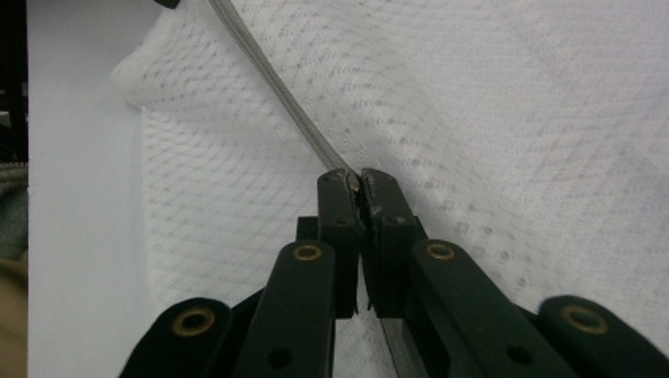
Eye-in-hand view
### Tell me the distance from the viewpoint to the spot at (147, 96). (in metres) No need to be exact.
0.17 metres

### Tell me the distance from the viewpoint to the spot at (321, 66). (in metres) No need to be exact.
0.10 metres

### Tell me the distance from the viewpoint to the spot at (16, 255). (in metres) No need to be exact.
0.29 metres

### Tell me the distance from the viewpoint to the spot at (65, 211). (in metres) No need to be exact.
0.16 metres

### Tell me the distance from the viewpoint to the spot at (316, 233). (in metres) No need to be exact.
0.08 metres

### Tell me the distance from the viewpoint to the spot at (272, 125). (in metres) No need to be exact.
0.13 metres

